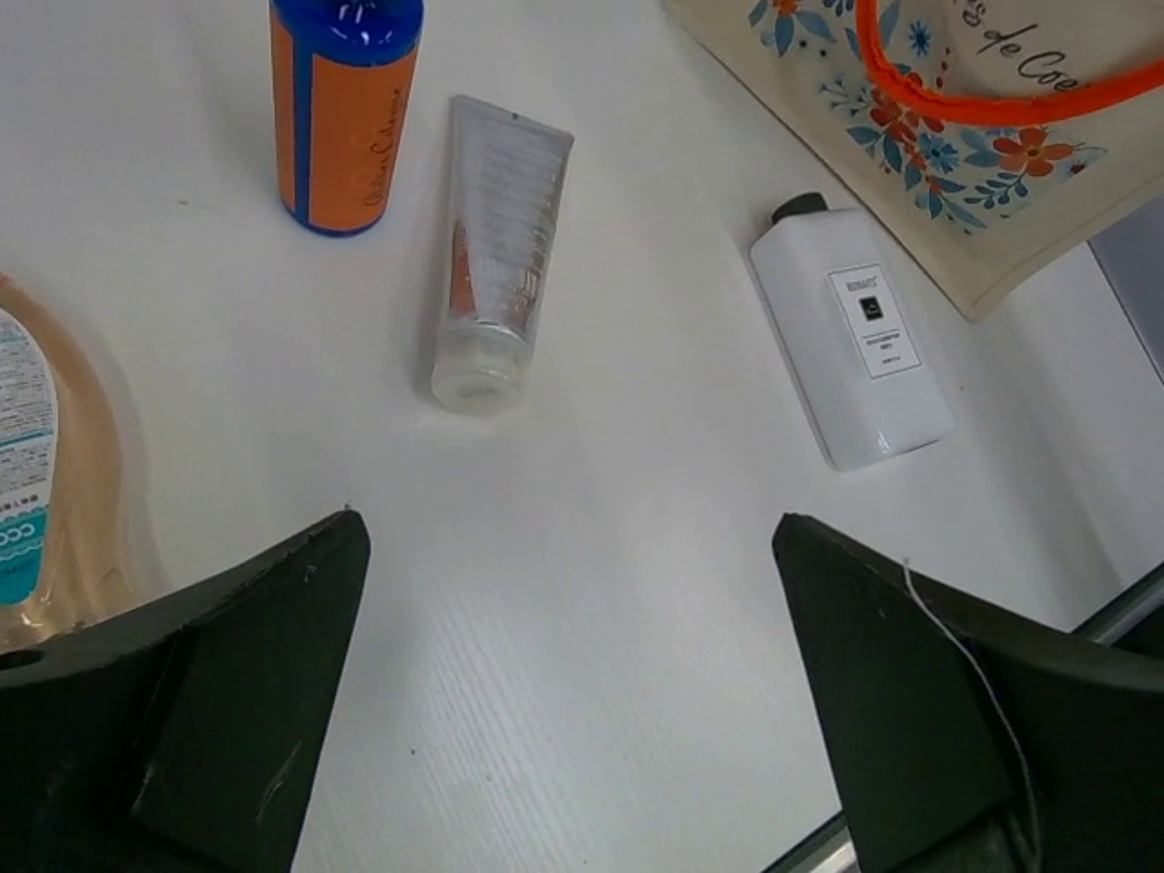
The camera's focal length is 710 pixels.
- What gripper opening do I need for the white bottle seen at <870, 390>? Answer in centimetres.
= 7.6
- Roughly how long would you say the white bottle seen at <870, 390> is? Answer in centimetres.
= 17.6
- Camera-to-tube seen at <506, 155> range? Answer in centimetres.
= 41.3
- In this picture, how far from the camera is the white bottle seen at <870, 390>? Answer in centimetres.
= 42.5
